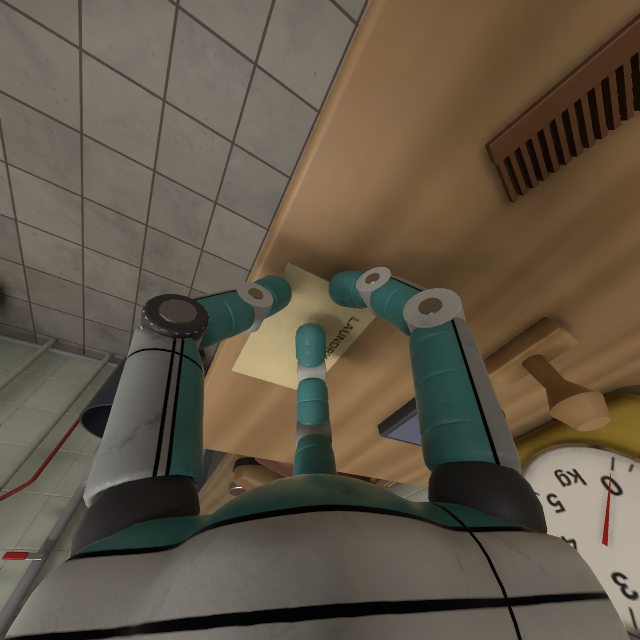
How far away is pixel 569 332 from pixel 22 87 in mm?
1287

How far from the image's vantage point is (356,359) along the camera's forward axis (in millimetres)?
186

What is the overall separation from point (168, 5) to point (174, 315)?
98.8 centimetres

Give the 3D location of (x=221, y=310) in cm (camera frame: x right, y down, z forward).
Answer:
(-3.4, -0.3, 8.5)

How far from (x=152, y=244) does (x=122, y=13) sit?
0.604 m

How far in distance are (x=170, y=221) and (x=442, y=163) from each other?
1.046m

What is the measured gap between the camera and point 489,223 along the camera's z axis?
0.127 metres

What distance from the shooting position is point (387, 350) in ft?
0.597

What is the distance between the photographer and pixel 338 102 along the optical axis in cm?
9.4

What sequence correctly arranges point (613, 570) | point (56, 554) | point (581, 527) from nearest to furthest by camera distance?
point (613, 570) < point (581, 527) < point (56, 554)

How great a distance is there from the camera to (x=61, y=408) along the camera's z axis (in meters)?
1.036

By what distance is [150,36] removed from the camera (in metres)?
0.626

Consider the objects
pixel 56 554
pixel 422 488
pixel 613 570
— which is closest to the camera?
pixel 613 570

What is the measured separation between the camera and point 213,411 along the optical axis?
0.719 ft

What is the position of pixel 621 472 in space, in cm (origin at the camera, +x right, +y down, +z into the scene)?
(25.2, 12.7, 20.3)

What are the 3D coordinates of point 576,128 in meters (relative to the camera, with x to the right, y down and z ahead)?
(0.106, -0.079, 0.101)

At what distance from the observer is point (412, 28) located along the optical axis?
8.3 cm

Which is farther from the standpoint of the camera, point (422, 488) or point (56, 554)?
point (56, 554)

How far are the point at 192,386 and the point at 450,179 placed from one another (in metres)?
0.134

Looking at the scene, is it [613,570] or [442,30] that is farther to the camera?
[613,570]

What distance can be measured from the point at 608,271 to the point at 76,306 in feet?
5.263

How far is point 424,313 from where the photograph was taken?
3.04 inches
